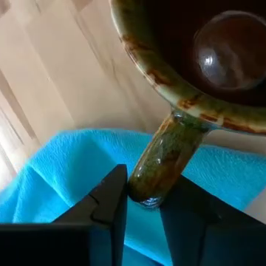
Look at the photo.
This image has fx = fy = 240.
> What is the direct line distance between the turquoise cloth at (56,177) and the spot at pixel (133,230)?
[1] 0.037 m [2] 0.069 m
2
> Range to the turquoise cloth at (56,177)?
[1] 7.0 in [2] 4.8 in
1
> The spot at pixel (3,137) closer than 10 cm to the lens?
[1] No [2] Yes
1
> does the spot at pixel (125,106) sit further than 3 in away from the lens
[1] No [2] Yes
2
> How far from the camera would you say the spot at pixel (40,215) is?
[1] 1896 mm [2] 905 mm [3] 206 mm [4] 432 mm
3
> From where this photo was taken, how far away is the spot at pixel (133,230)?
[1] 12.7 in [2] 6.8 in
2
